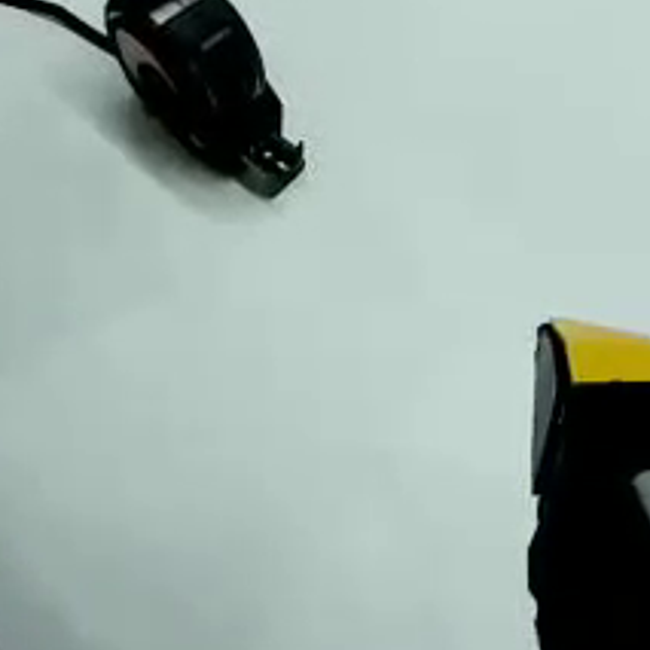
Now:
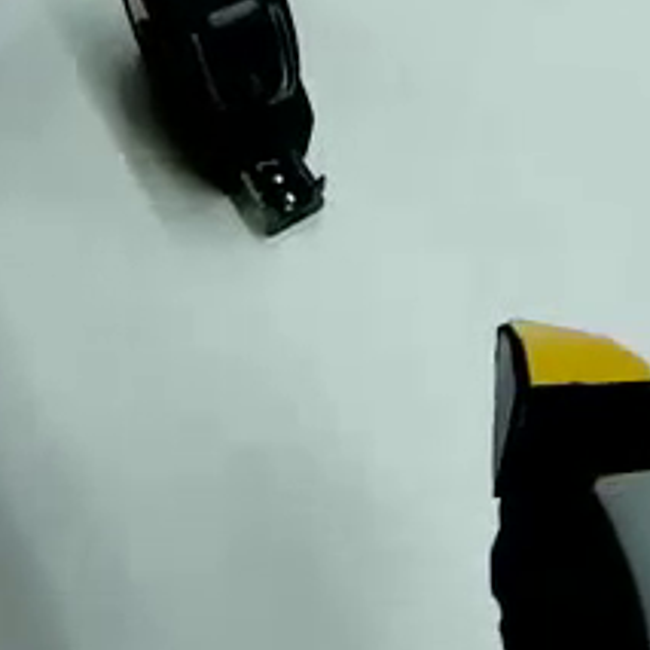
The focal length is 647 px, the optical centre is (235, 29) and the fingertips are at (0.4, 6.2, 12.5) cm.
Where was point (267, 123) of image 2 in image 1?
[250, 116]
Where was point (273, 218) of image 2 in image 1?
[273, 182]
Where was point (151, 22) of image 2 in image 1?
[153, 63]
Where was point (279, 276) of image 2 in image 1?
[288, 228]
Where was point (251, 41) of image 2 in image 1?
[232, 57]
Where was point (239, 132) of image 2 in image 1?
[230, 127]
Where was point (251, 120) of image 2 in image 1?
[237, 116]
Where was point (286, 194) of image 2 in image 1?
[278, 163]
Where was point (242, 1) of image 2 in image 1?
[221, 30]
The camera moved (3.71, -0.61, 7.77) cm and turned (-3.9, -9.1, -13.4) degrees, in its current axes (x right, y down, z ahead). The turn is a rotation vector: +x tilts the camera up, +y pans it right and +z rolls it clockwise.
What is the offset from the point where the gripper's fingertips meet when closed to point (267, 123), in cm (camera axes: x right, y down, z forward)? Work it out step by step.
Same point in image 1: (250, 116)
Lens distortion: small
Corrected for the turn = (250, 116) rotated by (3.9, 9.1, 13.4) degrees = (337, 86)
Shift in x = 337 - 267 = 70 px
Pixels from centre = 337 - 235 = 102 px
Depth = (focal length · move right - pixels from centre · move ahead) / shift = (647 · 3.71 - 102 · 7.77) / 70 = (2400.37 - 792.54) / 70 = 1607.83 / 70 = 23.0 cm
Right of the camera = (x - centre x) · depth / focal length = (267 - 235) · 23.0 / 647 = 1.1 cm
Down from the camera = (y - centre y) · depth / focal length = (123 - 29) · 23.0 / 647 = 3.3 cm
Offset = (right, down, depth) - fingertips = (1.1, 3.3, 23.0) - (0.4, 6.2, 12.5) = (0.7, -2.9, 10.5) cm
Between the fingers? no
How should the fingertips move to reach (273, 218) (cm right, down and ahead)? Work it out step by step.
Same point in image 1: (273, 182)
Lens distortion: small
Corrected for the turn = (273, 182) rotated by (3.9, 9.1, 13.4) degrees = (344, 155)
Shift in x = 344 - 273 = 71 px
Pixels from centre = 344 - 235 = 109 px
Depth = (focal length · move right - pixels from centre · move ahead) / shift = (647 · 3.71 - 109 · 7.77) / 71 = (2400.37 - 846.93) / 71 = 1553.44 / 71 = 21.9 cm
Right of the camera ≈ 1.3 cm
Down from the camera ≈ 6.6 cm
Offset = (right, down, depth) - fingertips = (1.3, 6.6, 21.9) - (0.4, 6.2, 12.5) = (0.9, 0.4, 9.4) cm
Between the fingers? no
